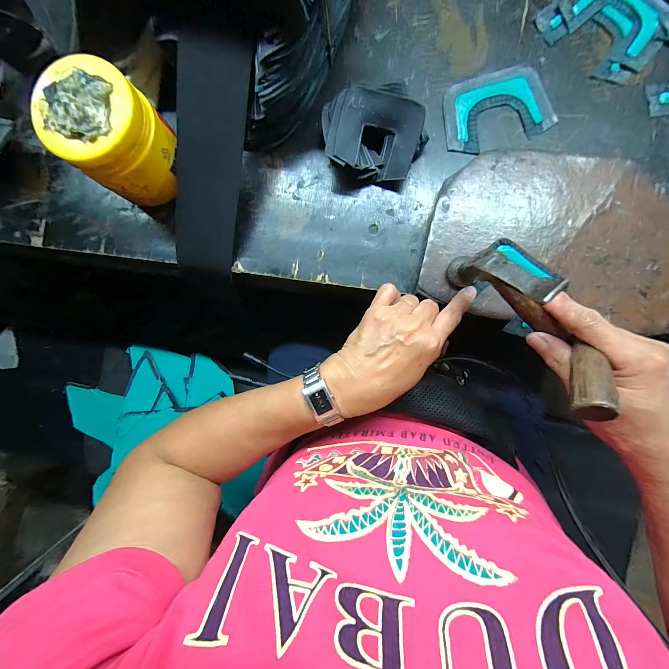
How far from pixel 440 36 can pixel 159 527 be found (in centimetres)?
54.2

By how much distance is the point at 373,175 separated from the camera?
0.323 m

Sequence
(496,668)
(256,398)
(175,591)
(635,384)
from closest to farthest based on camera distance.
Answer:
(496,668), (175,591), (635,384), (256,398)

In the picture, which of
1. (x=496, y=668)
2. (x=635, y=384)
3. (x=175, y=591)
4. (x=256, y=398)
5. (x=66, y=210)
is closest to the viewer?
(x=496, y=668)

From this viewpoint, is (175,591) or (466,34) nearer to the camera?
(175,591)

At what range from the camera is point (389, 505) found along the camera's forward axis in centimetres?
19.2

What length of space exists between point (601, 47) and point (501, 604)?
507 mm

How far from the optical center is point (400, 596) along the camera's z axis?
156 mm

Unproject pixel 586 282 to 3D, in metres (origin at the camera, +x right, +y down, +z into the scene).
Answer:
(0.247, -0.051, 0.290)

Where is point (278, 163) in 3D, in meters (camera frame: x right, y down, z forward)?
(-0.064, -0.196, 0.340)

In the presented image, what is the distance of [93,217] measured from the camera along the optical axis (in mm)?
357

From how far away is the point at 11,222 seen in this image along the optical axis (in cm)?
36.3

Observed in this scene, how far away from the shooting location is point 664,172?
0.303 m

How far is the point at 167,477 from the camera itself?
248mm

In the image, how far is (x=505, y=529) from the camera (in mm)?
177

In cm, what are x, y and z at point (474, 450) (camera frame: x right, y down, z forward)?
(12.8, 10.7, 27.2)

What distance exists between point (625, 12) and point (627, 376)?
388 millimetres

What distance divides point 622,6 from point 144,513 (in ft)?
2.149

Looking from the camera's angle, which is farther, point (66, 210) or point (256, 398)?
point (66, 210)

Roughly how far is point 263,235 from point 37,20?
34.4 cm

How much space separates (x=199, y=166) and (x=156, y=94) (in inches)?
4.72

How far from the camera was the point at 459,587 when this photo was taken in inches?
6.21

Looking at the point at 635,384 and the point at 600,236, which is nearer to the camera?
the point at 635,384
